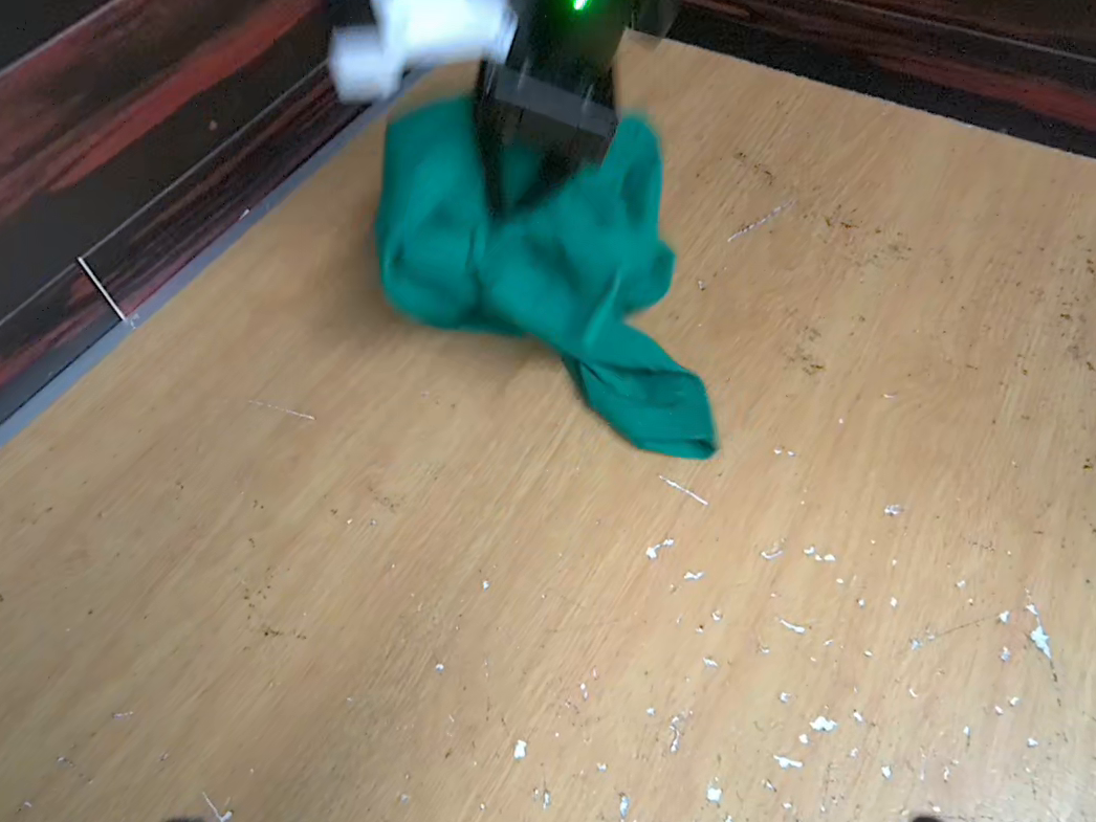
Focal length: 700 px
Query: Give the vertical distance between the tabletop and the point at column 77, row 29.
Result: Its height is 6.0 in.
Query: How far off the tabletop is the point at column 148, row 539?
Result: Its height is 0.0 in.
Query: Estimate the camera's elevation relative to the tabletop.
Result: The camera is at 13.9 in.
